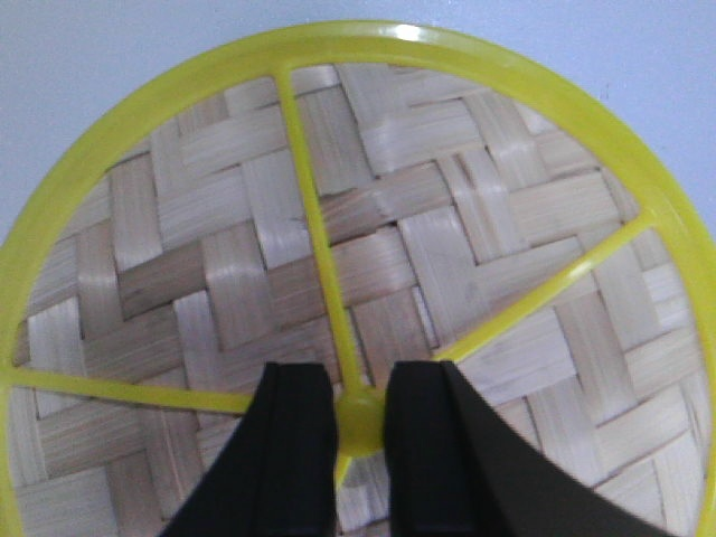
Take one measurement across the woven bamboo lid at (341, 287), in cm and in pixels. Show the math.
Actual span ≈ 17.3 cm
Endpoints: (32, 288), (682, 287)
Apparent span = √((682 - 32)² + (288 - 287)²) = 650 px
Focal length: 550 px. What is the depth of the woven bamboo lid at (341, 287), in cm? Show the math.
Depth = focal length · actual span / apparent span = 550 · 17.3 / 650 = 14.6 cm
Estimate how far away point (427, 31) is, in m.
0.16
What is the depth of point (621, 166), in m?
0.15
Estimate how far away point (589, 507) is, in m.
0.07
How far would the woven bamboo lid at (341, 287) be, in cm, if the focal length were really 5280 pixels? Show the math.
Depth = focal length · actual span / apparent span = 5280 · 17.3 / 650 = 140.5 cm
